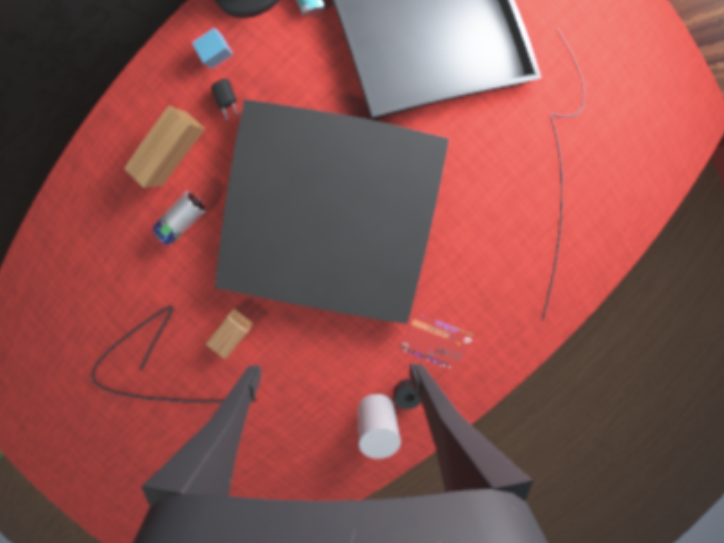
<question>Give me the side offset to the battery near (x=179, y=218), measured from the fingertips. Give it in millimetres.</question>
<answer>left: 175</answer>
<question>How far in front of the tool tip does the block near (x=163, y=147) sit along the tool axis, ignoring sideways offset in millimetres? Number only.</question>
<answer>253</answer>
<question>Teleop check — nudging the hand 540 millimeters forward, would it still be short of the gear?</question>
<answer>no</answer>
<question>Lateral offset, tool tip to the plug in millimetres?</question>
<answer>left: 123</answer>
<question>What's the distance from my viewpoint to the plug in millimetres? Number only.</question>
<answer>399</answer>
<question>left/right + up/down from the tool axis to the gear
Give it in millimetres.</question>
<answer>right: 96 / down: 211</answer>
